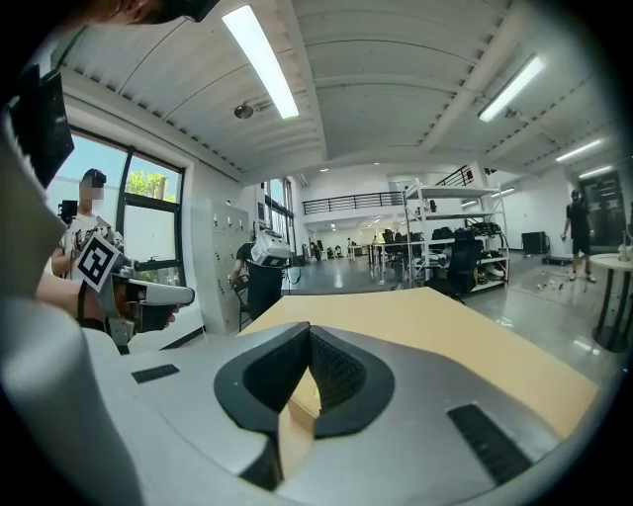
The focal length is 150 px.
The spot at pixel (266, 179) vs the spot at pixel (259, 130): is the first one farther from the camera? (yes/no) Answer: yes
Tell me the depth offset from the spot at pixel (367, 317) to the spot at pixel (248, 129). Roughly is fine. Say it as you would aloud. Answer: one hundred two centimetres
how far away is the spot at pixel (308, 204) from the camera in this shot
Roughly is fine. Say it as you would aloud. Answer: four hundred ninety-six centimetres
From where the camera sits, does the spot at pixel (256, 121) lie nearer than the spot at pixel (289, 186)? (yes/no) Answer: yes
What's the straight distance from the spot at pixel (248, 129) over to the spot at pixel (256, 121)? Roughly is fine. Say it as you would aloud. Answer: twenty-one centimetres
